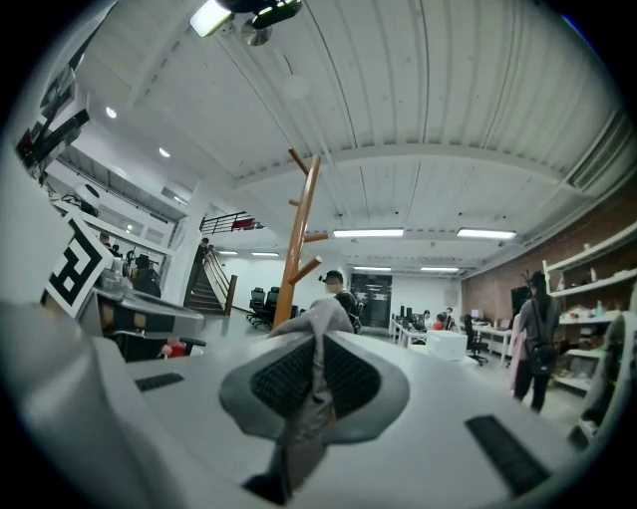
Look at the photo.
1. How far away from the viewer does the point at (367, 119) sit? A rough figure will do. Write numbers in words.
One hundred twelve centimetres.
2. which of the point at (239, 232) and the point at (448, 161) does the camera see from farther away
The point at (239, 232).
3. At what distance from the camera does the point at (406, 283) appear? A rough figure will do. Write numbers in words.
Four hundred seventy-six centimetres.
